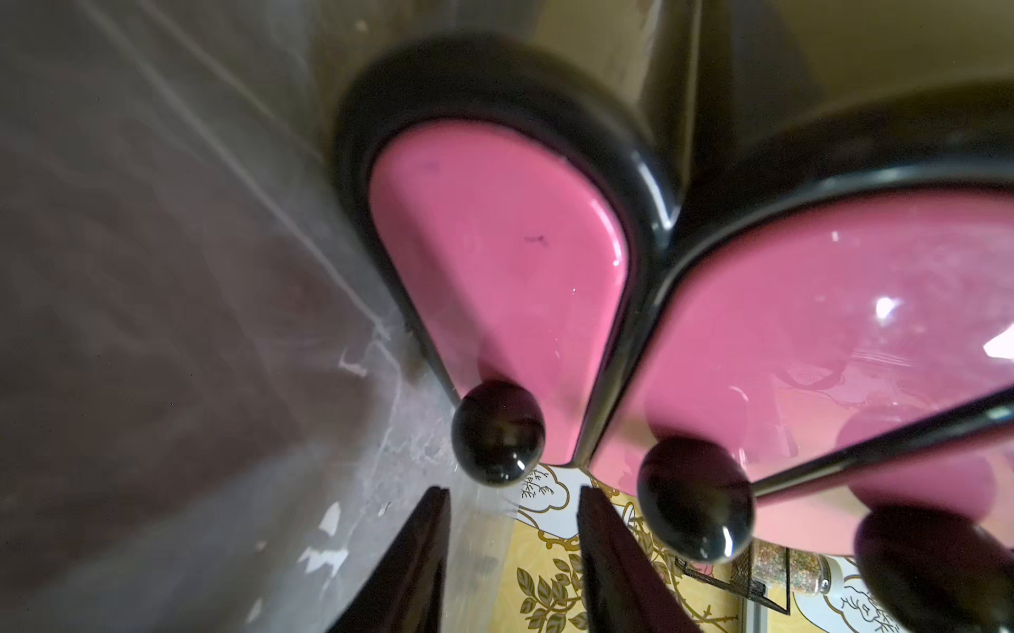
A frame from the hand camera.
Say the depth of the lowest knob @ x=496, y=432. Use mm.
104 millimeters

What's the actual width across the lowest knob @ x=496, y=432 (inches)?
1.1 inches

